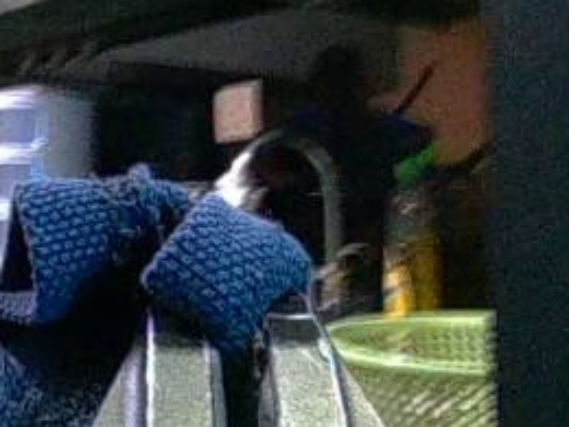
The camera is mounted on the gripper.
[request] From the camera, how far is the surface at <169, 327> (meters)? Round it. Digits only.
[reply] 0.09
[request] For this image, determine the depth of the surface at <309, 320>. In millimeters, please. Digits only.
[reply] 90
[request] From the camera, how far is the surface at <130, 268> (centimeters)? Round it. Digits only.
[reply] 10
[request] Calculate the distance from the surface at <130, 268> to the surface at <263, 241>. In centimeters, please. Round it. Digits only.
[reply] 2
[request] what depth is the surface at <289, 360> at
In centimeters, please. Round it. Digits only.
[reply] 8
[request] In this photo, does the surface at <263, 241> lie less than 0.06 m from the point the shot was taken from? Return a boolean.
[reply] false
